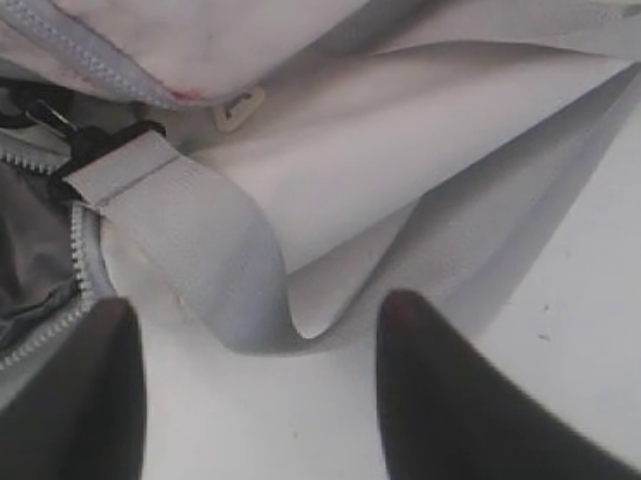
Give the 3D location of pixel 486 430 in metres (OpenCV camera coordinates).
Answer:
(0.015, 0.018, 0.085)

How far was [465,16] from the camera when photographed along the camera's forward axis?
306mm

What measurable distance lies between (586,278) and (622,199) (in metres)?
0.029

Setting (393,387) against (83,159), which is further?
(83,159)

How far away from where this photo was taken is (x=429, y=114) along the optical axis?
0.285 m

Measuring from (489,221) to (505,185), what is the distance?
0.045ft

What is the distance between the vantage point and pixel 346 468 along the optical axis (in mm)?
298

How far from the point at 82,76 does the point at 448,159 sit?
0.127 metres

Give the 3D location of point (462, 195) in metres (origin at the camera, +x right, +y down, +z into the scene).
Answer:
(0.049, -0.016, 0.305)

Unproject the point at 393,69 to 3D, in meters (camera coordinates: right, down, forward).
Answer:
(0.027, -0.062, 0.311)

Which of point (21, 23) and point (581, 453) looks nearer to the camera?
point (581, 453)

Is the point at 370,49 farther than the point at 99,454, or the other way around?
the point at 370,49

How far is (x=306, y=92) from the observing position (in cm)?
32.1

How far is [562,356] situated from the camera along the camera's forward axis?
0.949 feet

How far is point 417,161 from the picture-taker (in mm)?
283

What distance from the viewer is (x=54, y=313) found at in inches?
13.03

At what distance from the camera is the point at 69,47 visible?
0.893 ft

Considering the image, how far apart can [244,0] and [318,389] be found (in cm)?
13.7

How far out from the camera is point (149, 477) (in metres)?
0.316

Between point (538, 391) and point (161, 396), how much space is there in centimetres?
13.3

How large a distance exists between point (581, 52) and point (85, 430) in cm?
24.3
